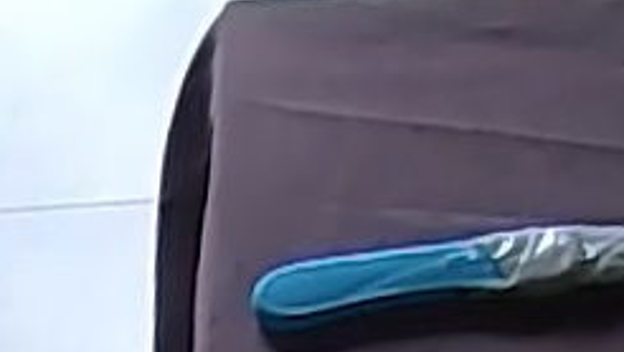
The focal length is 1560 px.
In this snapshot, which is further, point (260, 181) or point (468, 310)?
point (260, 181)

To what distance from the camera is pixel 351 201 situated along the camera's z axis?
0.520m

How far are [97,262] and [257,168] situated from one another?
802 millimetres

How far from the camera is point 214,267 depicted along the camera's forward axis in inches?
19.79

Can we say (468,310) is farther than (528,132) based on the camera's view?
No

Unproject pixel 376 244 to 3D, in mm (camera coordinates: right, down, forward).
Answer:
(20, 22, 496)

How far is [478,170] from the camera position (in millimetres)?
527

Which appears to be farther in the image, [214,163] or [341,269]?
[214,163]

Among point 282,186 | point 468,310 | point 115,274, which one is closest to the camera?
point 468,310

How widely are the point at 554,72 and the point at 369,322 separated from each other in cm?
13.8

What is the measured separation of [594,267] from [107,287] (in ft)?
2.973

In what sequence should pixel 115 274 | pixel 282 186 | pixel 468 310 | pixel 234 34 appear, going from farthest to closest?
pixel 115 274
pixel 234 34
pixel 282 186
pixel 468 310

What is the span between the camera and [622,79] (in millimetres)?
556

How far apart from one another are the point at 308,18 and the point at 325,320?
0.533ft

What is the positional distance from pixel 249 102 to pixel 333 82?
0.102 feet

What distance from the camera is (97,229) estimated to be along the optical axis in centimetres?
129.6

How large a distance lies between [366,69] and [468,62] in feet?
0.123

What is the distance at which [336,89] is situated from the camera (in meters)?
0.570

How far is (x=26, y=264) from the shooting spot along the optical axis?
1.340 m

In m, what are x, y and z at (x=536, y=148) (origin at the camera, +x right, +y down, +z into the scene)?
(0.077, -0.010, 0.534)

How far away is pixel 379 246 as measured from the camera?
49.4 centimetres

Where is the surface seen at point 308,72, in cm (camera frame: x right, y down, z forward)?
(-0.1, -3.8, 57.8)

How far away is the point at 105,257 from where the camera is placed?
1.323m
